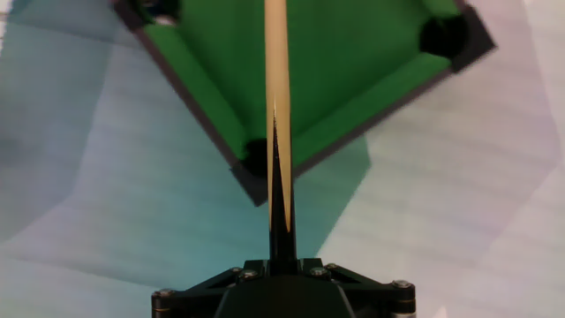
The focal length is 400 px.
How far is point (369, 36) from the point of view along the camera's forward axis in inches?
13.03

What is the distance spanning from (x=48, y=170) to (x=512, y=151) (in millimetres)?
464

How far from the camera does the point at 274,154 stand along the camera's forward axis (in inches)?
6.98

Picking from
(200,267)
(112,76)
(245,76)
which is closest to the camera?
(245,76)

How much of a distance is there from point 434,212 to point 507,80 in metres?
0.148

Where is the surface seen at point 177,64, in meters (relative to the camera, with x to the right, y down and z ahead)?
(-0.085, -0.078, 0.313)

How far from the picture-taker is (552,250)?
425 mm

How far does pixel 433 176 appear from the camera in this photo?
0.407 metres

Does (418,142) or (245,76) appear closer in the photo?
(245,76)

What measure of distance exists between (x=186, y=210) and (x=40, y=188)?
14.4 centimetres

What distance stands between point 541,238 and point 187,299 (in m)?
0.422

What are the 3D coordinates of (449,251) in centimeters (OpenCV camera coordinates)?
(17.2, 9.1, 42.1)

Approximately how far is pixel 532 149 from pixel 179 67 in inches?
13.87

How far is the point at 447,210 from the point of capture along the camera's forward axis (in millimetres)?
414

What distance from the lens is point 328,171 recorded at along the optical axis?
40.3 cm

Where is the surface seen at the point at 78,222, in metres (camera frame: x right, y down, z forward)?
(-0.209, 0.058, 0.402)

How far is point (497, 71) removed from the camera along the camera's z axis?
0.393 meters

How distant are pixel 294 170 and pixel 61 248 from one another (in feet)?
0.853

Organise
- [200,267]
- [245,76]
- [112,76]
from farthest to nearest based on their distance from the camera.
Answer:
[200,267] → [112,76] → [245,76]

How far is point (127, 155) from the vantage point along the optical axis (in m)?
0.394

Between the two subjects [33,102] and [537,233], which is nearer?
[33,102]

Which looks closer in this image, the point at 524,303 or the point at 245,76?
the point at 245,76

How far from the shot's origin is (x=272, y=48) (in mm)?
183
